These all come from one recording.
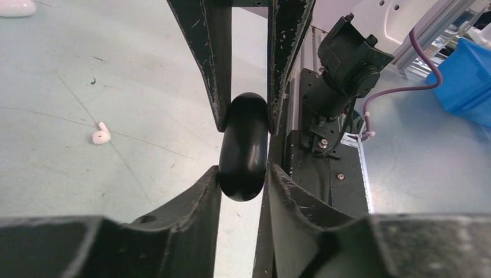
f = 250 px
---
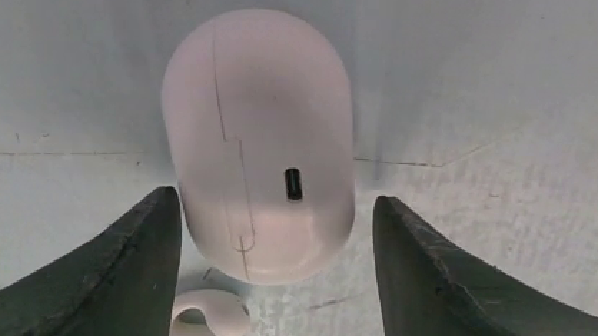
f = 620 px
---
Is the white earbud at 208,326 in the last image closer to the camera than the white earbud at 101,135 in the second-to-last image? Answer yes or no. yes
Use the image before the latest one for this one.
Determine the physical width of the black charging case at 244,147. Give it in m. 0.024 m
